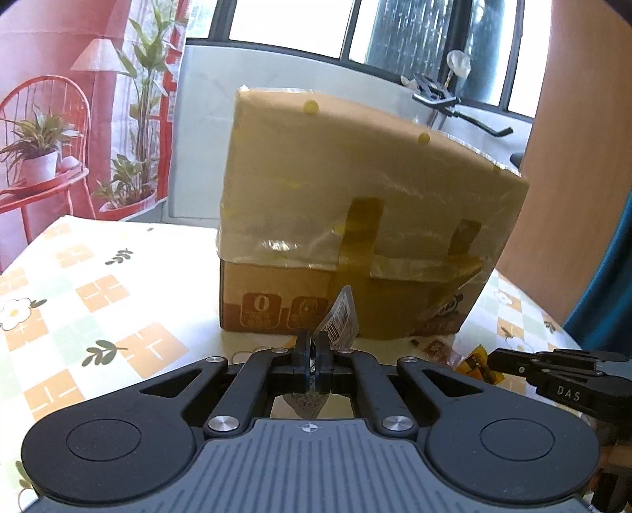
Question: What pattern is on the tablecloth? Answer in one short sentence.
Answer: The tablecloth has pale green and orange checked squares with leaves and flowers on a white background.

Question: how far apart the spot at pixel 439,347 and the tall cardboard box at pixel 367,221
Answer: 19.1 cm.

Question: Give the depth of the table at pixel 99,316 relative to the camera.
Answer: 24.7 cm.

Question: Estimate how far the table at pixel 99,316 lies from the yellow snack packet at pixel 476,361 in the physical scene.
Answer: 38.4 cm.

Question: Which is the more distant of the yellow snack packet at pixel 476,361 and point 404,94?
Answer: Point 404,94.

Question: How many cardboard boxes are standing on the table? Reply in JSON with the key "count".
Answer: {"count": 1}

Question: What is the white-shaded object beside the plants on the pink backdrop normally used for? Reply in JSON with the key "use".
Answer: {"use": "lighting a room"}

